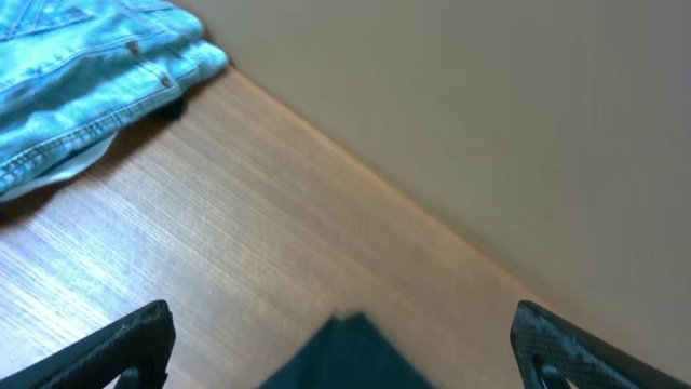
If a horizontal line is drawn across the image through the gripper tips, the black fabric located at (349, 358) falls below it.
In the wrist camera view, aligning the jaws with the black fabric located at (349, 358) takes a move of 3 millimetres to the right and 153 millimetres down.
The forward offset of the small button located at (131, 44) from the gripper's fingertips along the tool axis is 255 millimetres.
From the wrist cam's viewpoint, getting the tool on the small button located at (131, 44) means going up.
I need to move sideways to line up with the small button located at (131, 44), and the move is 186 millimetres to the left.
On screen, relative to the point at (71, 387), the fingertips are higher.
